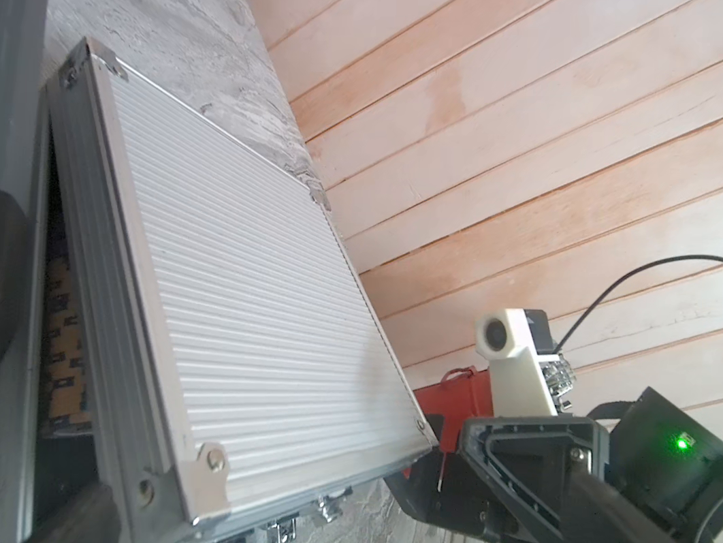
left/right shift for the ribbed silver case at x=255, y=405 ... left 1.3 in
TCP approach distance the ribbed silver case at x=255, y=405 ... 2.8 in
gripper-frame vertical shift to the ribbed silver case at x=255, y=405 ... down 1.9 in
